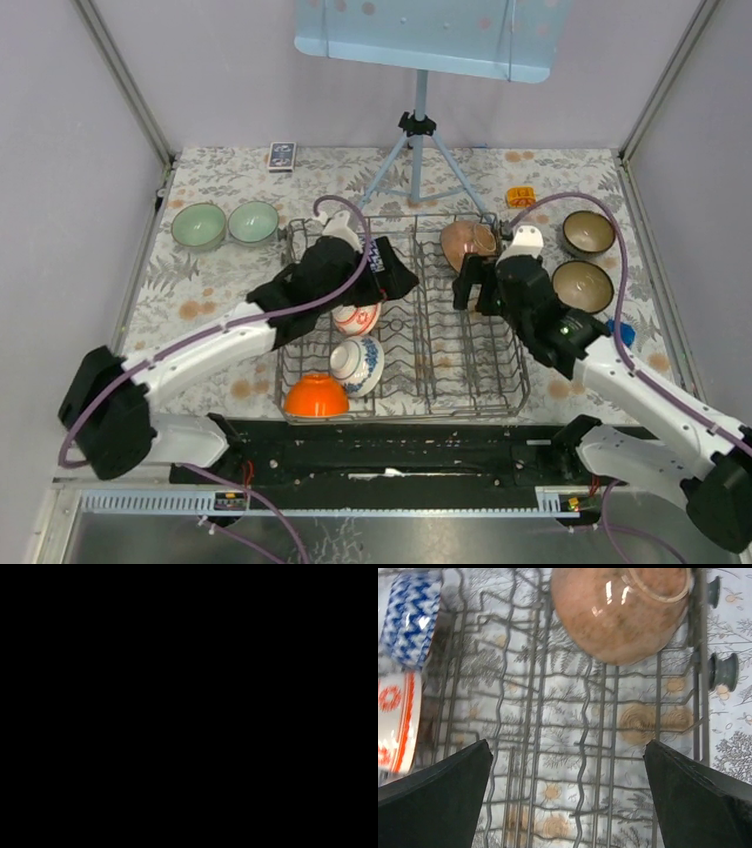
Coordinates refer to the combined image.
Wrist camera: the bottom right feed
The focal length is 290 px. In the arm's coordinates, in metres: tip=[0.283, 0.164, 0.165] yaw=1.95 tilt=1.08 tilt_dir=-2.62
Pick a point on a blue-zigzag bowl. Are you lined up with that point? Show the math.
Blue-zigzag bowl: pixel (411, 616)
Where the gripper would land if lowered vertically: (608, 755)
Error right in the image ~ -0.177 m
Error up in the image ~ 0.136 m
Image right, in the arm's axes = (cos(yaw), sin(yaw)) = (cos(1.95), sin(1.95)) = (-0.370, 0.929)
Image up, in the arm's axes = (-sin(yaw), cos(yaw)) = (-0.929, -0.370)
Move = error right * image right + error up * image up = -0.177 * (-0.370, 0.929) + 0.136 * (-0.929, -0.370) = (-0.061, -0.215) m
Target = tip + move = (0.283, 0.164) + (-0.061, -0.215) = (0.222, -0.051) m
Length of the move = sqrt((-0.061)**2 + (-0.215)**2) = 0.223 m
Lined up (within 0.02 m)? 0.223 >= 0.02, so no
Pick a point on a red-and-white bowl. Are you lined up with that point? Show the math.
Red-and-white bowl: pixel (387, 721)
Where the gripper would land if lowered vertically: (608, 755)
Error right in the image ~ -0.191 m
Error up in the image ~ 0.031 m
Image right, in the arm's axes = (cos(yaw), sin(yaw)) = (cos(1.95), sin(1.95)) = (-0.370, 0.929)
Image up, in the arm's axes = (-sin(yaw), cos(yaw)) = (-0.929, -0.370)
Move = error right * image right + error up * image up = -0.191 * (-0.370, 0.929) + 0.031 * (-0.929, -0.370) = (0.042, -0.189) m
Target = tip + move = (0.283, 0.164) + (0.042, -0.189) = (0.325, -0.025) m
Length of the move = sqrt(0.042**2 + (-0.189)**2) = 0.194 m
Lined up (within 0.02 m)? 0.194 >= 0.02, so no
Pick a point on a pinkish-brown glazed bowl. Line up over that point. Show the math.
Pinkish-brown glazed bowl: pixel (619, 599)
Where the gripper would land if lowered vertically: (608, 755)
Error right in the image ~ 0.026 m
Error up in the image ~ 0.111 m
Image right, in the arm's axes = (cos(yaw), sin(yaw)) = (cos(1.95), sin(1.95)) = (-0.370, 0.929)
Image up, in the arm's axes = (-sin(yaw), cos(yaw)) = (-0.929, -0.370)
Move = error right * image right + error up * image up = 0.026 * (-0.370, 0.929) + 0.111 * (-0.929, -0.370) = (-0.113, -0.017) m
Target = tip + move = (0.283, 0.164) + (-0.113, -0.017) = (0.170, 0.147) m
Length of the move = sqrt((-0.113)**2 + (-0.017)**2) = 0.114 m
Lined up before the move (within 0.02 m)? 0.114 >= 0.02, so no
